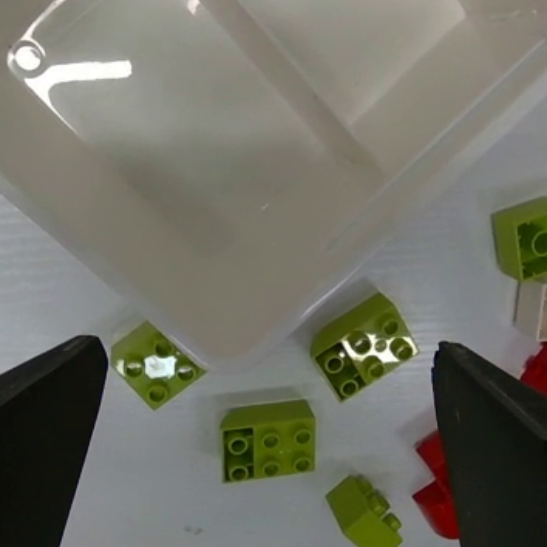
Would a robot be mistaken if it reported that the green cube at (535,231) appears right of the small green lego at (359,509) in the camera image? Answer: no
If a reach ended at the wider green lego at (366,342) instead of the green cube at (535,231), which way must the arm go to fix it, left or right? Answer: right
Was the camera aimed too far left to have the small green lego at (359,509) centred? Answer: yes
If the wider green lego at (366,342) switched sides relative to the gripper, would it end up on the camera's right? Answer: no
